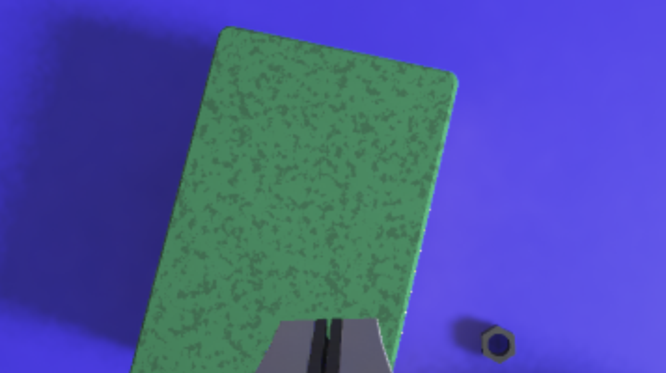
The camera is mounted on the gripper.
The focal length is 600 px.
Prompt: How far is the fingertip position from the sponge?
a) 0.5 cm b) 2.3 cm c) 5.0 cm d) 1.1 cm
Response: c)

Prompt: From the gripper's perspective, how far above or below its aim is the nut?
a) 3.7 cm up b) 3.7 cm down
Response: b)

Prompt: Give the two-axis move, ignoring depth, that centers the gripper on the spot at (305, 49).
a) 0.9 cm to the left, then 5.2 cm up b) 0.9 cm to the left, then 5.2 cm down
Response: a)

